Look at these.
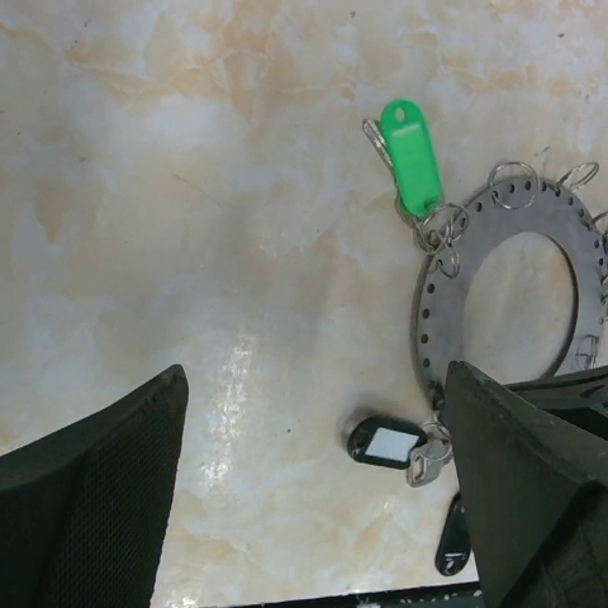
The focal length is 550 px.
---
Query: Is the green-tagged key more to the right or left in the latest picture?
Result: right
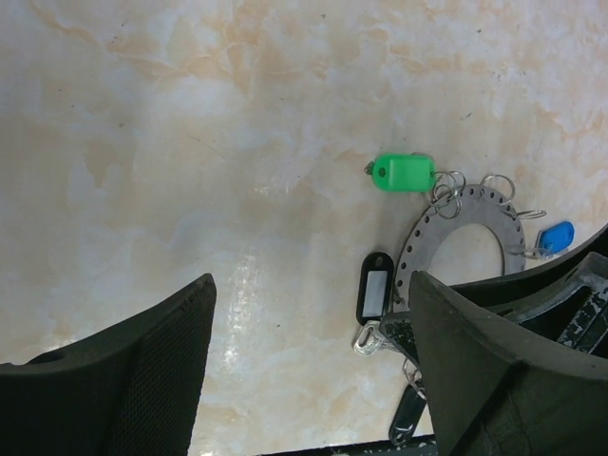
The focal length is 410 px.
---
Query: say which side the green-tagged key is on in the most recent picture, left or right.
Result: right
